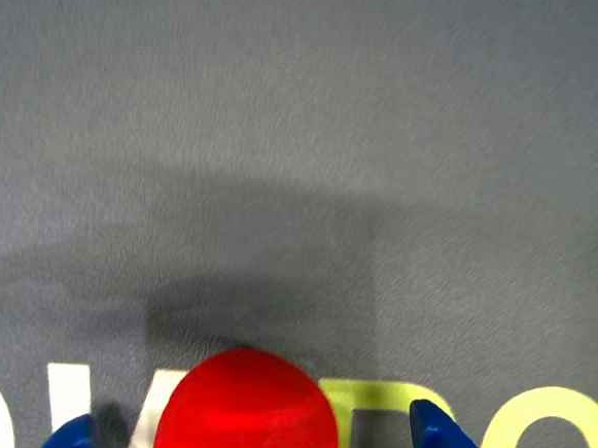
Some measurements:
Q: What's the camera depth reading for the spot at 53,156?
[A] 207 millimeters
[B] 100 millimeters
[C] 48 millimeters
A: B
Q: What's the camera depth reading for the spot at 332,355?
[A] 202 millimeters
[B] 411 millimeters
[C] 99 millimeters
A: C
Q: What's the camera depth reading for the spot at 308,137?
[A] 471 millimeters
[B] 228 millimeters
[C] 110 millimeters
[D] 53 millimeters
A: C
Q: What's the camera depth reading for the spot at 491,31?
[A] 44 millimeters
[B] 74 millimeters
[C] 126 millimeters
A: C
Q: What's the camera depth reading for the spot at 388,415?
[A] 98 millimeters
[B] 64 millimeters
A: A
